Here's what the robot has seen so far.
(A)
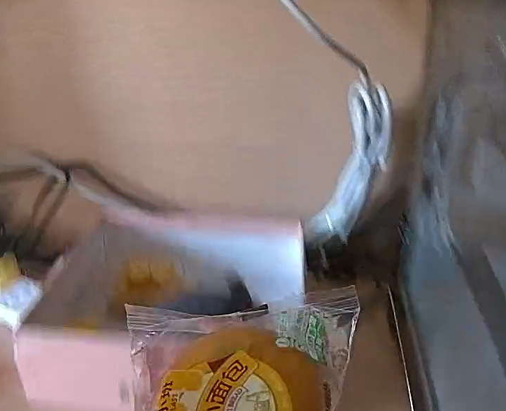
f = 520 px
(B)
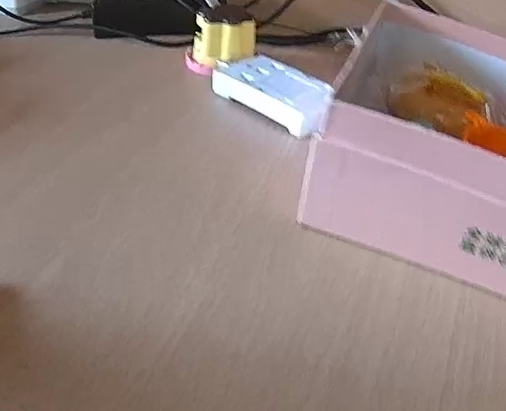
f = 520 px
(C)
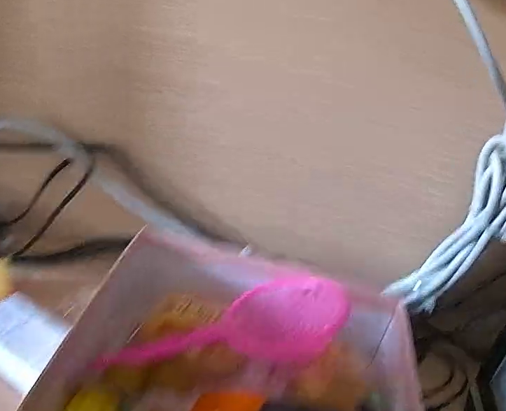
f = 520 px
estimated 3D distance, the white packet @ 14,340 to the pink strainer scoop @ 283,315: 18cm.
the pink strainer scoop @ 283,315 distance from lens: 34cm.
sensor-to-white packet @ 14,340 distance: 30cm.
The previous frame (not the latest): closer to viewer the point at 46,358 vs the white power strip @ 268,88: The point at 46,358.
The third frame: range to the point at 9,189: 44cm.
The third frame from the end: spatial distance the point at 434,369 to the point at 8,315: 35cm.
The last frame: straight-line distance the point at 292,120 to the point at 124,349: 21cm.
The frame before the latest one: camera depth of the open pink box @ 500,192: 20cm.
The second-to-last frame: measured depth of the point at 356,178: 23cm.
